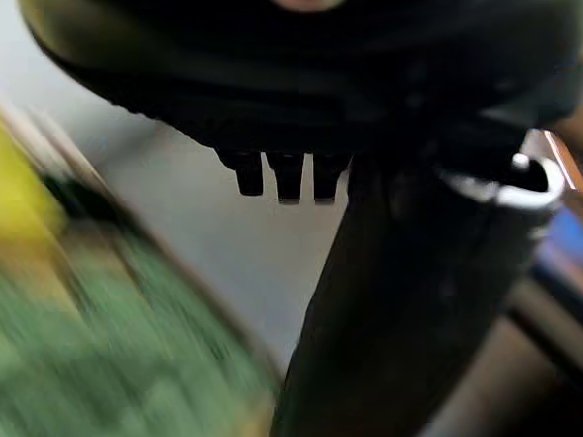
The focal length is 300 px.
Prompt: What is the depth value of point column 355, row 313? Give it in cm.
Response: Depth: 6.9 centimeters.

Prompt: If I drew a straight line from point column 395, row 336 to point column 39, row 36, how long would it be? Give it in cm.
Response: roughly 8.8 centimeters

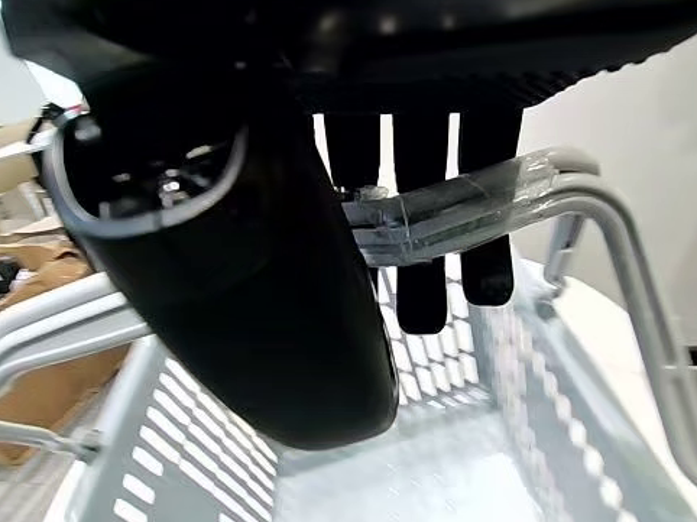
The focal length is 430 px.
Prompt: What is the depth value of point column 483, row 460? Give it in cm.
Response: Depth: 37.7 centimeters.

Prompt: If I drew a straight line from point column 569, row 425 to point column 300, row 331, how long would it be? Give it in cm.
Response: roughly 20.5 centimeters

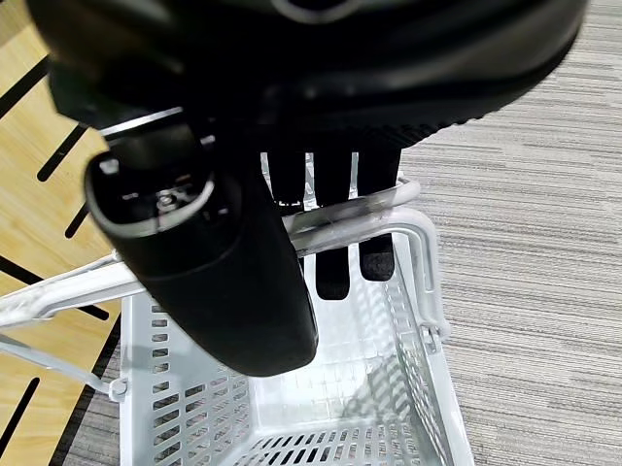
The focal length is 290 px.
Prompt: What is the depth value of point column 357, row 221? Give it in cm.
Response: Depth: 9.5 centimeters.

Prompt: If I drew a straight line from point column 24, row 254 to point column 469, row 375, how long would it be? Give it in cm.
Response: roughly 77.6 centimeters

